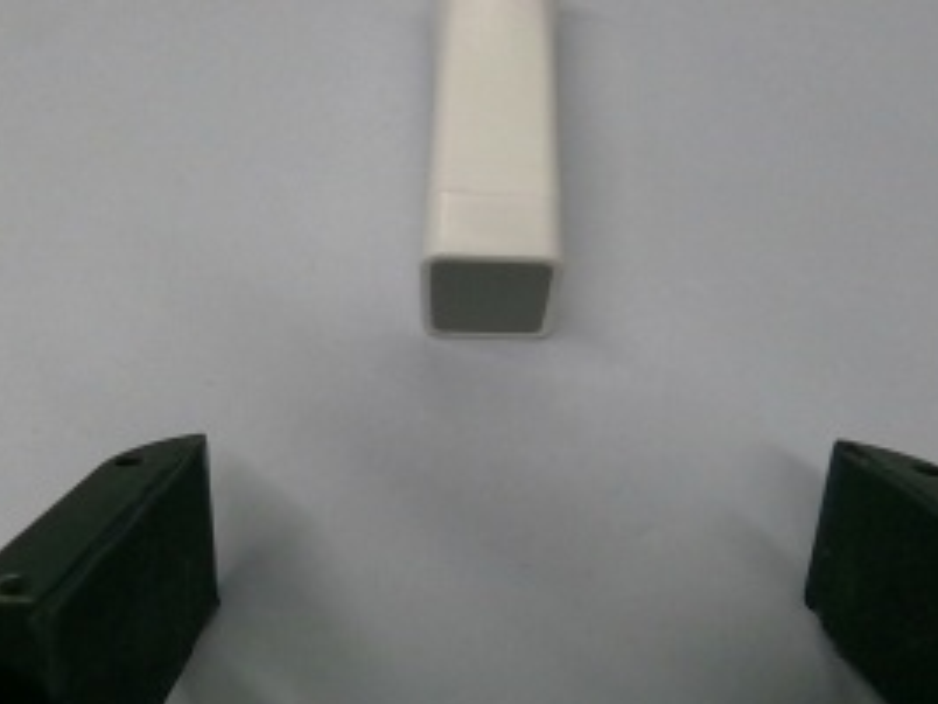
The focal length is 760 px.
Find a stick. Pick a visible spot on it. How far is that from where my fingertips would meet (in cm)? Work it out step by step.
Where the fingertips would meet: at (496, 464), depth ≈ 11.2 cm
Stick: at (495, 159), depth ≈ 11.1 cm
Forward = object depth - fingertip depth = 11.1 - 11.2 = -0.1 cm
Right of the fingertips ≈ 0.0 cm
Down from the fingertips ≈ -4.5 cm
Distance = √(forward² + right² + down²) = √((-0.1)² + 0.0² + (-4.5)²) = 4.5 cm
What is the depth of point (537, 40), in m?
0.124
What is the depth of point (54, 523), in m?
0.067
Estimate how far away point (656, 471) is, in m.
0.110
